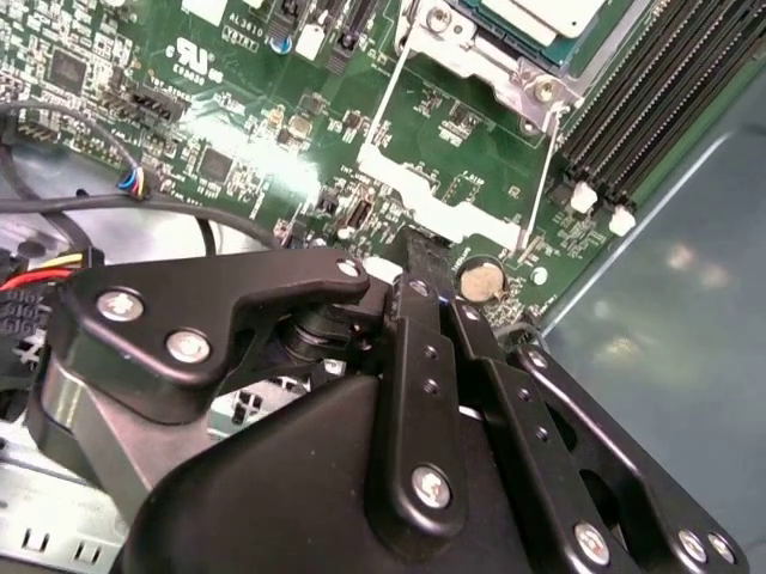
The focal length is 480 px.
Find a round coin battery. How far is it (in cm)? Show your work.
Position in the image: (481, 281)
Endpoints: (473, 256), (488, 302)
Span in the image = √((488 − 473)² + (302 − 256)²) = 48 px
True span ≈ 2.3 cm
Depth = focal length × true span ÷ span in the image = 480 × 2.3 ÷ 48 = 23.0 cm
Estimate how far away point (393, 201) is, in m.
0.197
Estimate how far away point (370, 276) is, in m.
0.133
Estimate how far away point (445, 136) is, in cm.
18.4
